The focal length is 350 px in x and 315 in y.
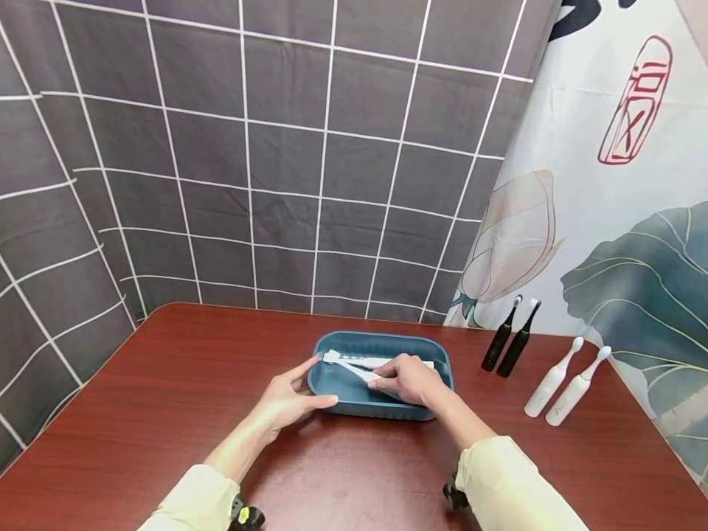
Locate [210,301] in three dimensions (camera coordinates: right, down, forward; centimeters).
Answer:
(-31.9, 8.9, 79.1)

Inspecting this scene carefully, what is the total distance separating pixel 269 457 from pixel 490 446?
319 mm

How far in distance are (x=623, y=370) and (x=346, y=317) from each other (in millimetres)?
587

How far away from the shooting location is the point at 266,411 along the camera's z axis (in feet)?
1.489

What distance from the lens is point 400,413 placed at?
55.8cm

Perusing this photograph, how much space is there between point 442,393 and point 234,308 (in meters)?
0.498

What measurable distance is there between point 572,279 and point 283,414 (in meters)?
0.624

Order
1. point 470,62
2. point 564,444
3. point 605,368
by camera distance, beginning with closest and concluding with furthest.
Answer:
point 470,62
point 564,444
point 605,368

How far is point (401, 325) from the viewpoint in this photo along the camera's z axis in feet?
2.619

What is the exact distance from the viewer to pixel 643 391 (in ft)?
2.075

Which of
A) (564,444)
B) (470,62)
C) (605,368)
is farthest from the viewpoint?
(605,368)

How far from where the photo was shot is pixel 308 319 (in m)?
0.787

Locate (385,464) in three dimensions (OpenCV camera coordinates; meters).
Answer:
(0.047, 0.328, 0.513)

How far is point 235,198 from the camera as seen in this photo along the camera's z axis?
2.097 ft

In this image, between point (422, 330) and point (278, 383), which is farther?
point (422, 330)

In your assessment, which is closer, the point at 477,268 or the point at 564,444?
the point at 564,444

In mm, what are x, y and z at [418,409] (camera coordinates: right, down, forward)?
(104, 259, 554)

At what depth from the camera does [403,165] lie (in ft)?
1.950

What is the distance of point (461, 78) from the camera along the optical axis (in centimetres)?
50.8

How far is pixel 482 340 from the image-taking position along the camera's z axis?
76.0 cm

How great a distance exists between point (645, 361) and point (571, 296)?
193 mm

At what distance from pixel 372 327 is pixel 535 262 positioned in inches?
15.21

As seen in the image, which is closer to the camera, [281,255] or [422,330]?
[281,255]
